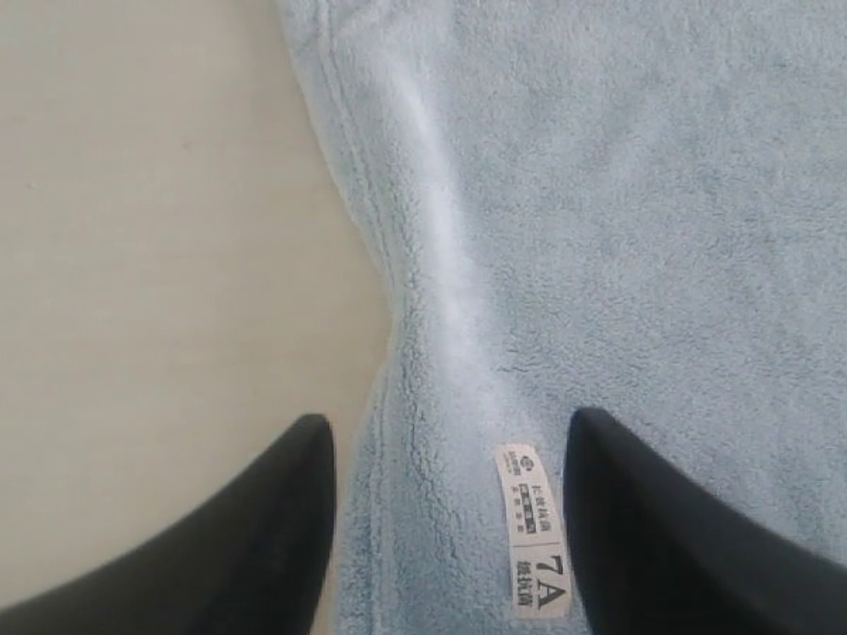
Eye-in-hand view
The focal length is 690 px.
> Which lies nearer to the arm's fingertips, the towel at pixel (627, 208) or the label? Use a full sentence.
The hand is nearer to either the towel or the label, and that one is the label.
